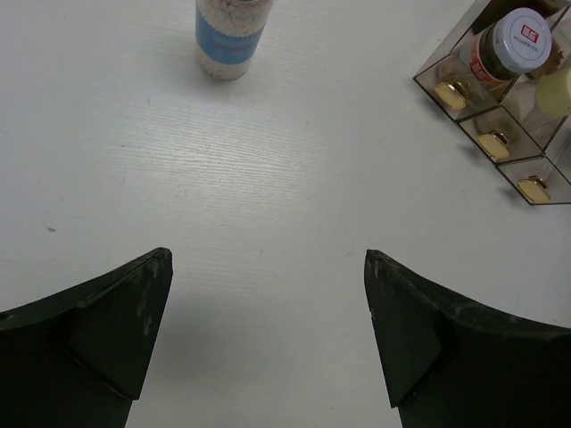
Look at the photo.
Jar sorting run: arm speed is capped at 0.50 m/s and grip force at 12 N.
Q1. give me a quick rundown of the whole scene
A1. Two black gripper fingers are open over a pale, wood-grained surface with nothing between them. A container with a blue band stands at the top edge, partly cut off. At the upper right there's a small organizer with round-knobbed drawers, holding a dark jar with a white lid and something with a pale yellow top.

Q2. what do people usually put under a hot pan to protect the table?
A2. A trivet

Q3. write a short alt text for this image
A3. Open black gripper above a pale tabletop with a blue-banded container and a small organizer of jars.

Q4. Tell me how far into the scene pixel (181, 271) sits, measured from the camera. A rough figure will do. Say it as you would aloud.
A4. Three hundred fifty-one millimetres

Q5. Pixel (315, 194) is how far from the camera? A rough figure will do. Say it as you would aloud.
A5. Three hundred eighty-eight millimetres

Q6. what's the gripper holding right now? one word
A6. Nothing

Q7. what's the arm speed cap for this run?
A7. 0.50 m/s

